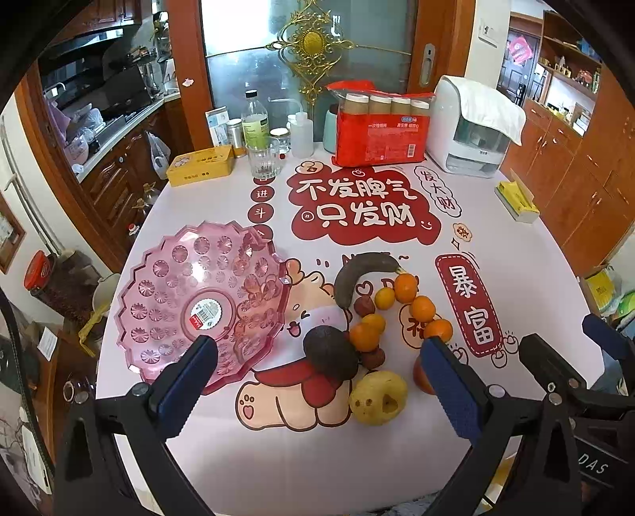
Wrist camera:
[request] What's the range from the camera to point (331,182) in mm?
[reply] 561
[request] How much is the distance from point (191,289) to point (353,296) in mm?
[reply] 270
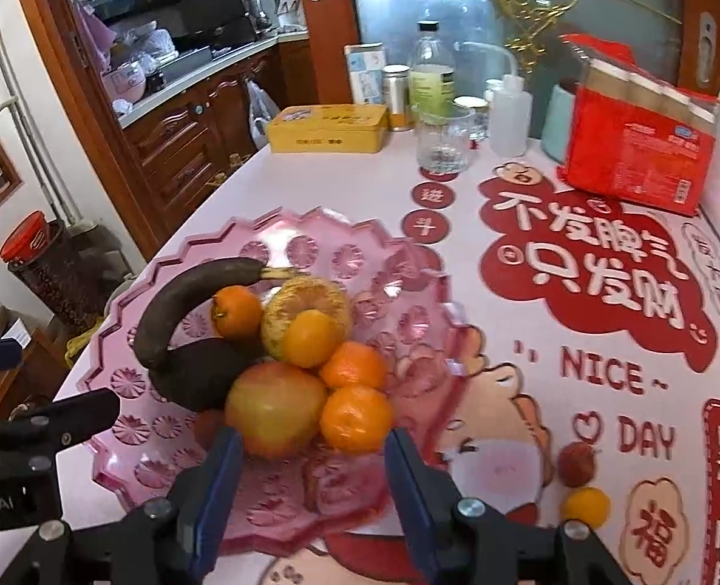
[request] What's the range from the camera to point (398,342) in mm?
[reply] 266
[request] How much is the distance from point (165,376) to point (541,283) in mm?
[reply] 347
